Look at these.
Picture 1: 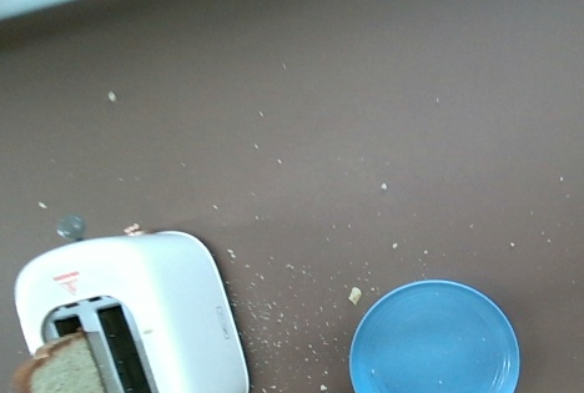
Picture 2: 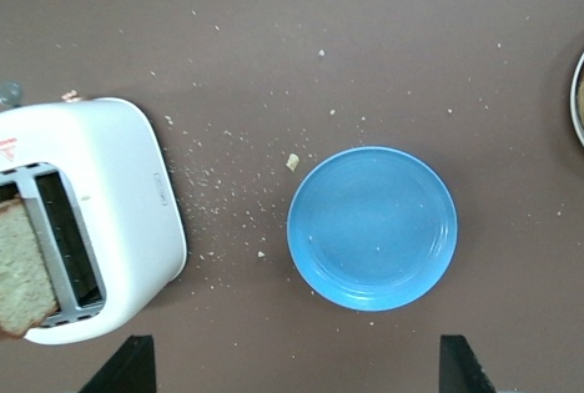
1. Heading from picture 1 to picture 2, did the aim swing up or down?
down
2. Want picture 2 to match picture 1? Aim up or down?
up
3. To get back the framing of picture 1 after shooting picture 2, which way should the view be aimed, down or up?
up
